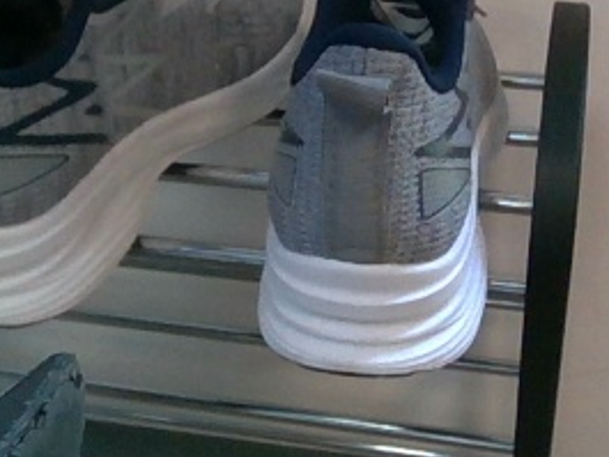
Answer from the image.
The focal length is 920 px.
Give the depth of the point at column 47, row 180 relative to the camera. 33.8 centimeters
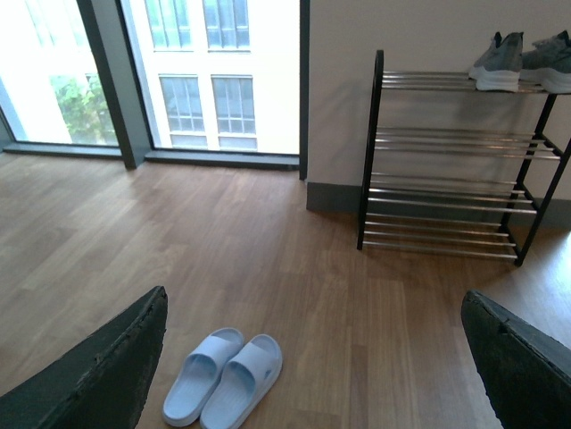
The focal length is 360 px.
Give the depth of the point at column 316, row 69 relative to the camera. 109.6 centimeters
